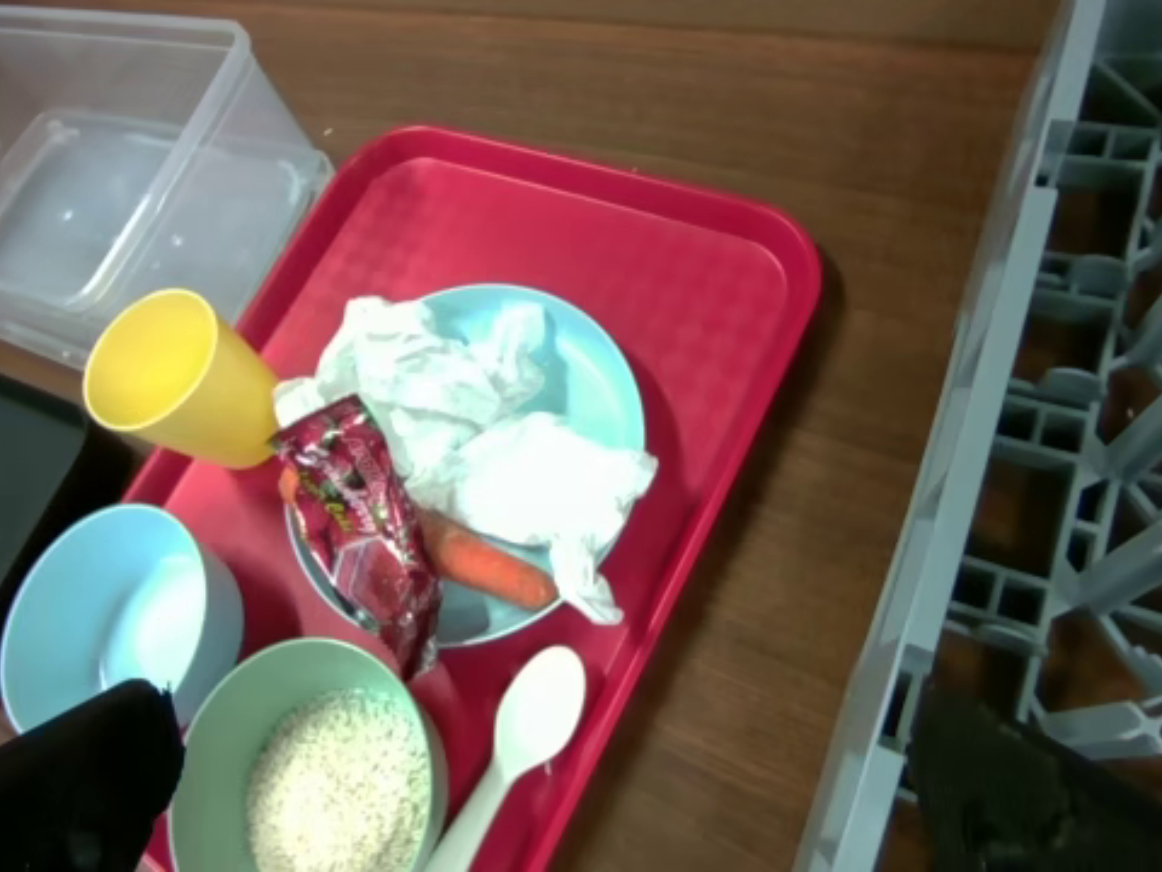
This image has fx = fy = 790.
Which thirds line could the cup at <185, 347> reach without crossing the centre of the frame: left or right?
left
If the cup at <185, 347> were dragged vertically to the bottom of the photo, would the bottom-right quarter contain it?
no
